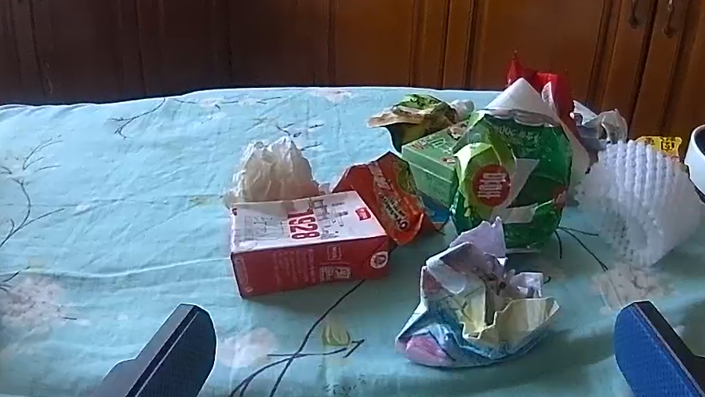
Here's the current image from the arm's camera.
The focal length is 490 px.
longest side of the red carton: 90 millimeters
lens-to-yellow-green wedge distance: no yellow-green wedge in this image
pixel of the green snack bag: (511, 180)
range to the crumpled wrapper located at (472, 310): 224 millimeters
